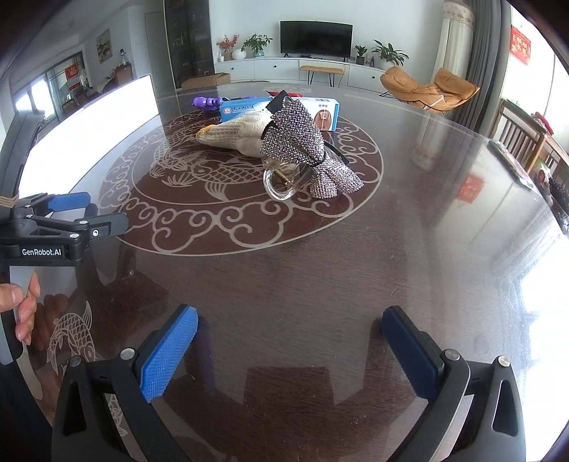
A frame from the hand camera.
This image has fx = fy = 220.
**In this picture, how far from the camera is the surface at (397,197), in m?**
0.176 m.

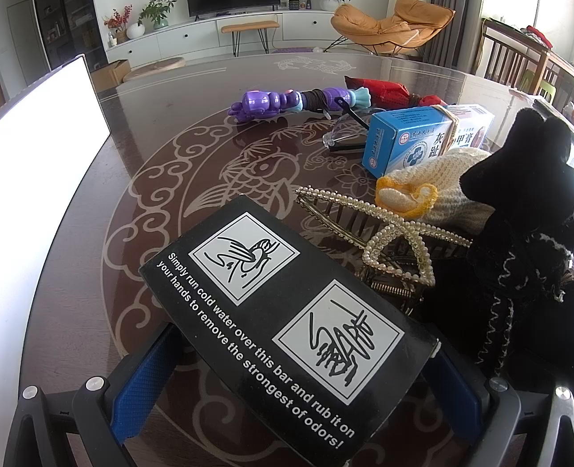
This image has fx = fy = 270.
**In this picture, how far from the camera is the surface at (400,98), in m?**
0.232 m.

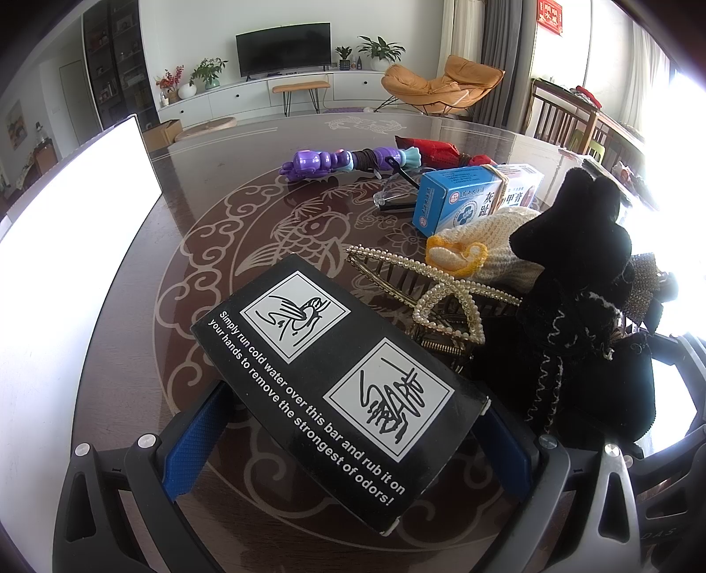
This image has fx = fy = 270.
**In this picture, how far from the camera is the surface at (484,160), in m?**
0.212 m.

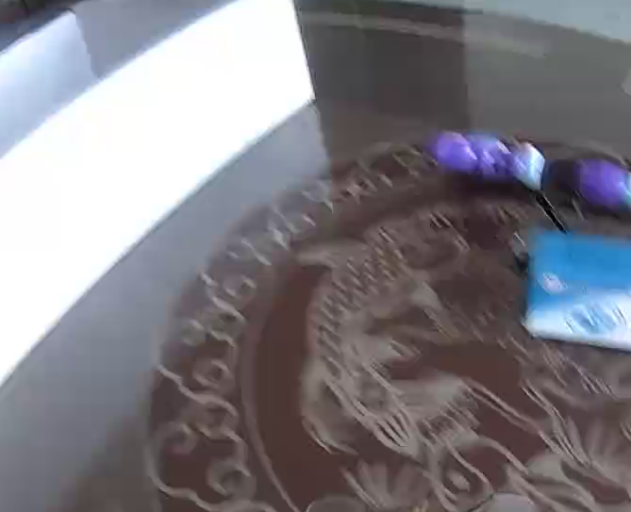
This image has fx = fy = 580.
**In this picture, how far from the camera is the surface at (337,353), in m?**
0.258 m.

